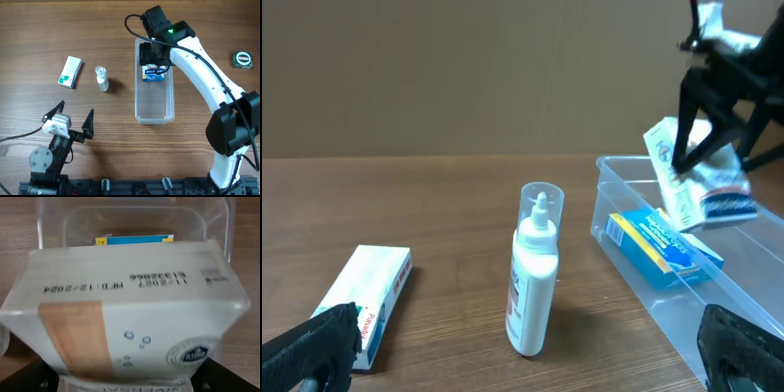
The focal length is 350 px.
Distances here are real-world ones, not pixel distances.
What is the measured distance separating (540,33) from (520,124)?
6.12 inches

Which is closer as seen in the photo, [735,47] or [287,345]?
[287,345]

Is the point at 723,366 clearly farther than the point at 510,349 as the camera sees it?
No

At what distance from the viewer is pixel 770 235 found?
0.338 meters

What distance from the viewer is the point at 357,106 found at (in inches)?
21.42

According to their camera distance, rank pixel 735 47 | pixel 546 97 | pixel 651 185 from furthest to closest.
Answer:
pixel 546 97, pixel 651 185, pixel 735 47

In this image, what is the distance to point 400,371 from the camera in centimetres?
26.3

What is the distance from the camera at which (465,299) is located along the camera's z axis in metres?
0.333

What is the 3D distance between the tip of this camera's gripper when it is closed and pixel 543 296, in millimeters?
160

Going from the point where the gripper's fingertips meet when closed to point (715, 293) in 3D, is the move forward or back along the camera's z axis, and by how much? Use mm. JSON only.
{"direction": "forward", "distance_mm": 164}

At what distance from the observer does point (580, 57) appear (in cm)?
60.6

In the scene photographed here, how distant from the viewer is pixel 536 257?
0.244 m

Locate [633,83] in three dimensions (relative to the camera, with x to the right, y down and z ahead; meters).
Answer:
(0.209, -0.213, 0.663)

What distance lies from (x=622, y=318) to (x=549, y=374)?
0.317 ft

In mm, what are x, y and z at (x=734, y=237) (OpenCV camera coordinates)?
(230, 46, 376)

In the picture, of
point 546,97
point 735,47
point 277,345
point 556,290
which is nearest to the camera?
point 277,345

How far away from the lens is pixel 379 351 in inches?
10.90

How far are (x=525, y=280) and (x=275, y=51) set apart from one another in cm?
48.0

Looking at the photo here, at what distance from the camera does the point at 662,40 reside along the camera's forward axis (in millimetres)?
635

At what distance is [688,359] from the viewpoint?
29.4 cm

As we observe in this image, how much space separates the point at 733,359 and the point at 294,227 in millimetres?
448

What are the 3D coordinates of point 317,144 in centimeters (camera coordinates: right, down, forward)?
(-32.1, -8.1, 55.5)

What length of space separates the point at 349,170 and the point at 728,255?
1.721 ft

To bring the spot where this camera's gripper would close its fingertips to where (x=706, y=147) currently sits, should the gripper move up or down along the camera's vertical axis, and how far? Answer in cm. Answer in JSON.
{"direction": "up", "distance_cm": 7.2}

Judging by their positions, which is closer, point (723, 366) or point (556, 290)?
point (723, 366)

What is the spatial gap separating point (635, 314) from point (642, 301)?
0.065 feet

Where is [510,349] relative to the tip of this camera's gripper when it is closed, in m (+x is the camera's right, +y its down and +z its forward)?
(-0.012, 0.092, 0.196)
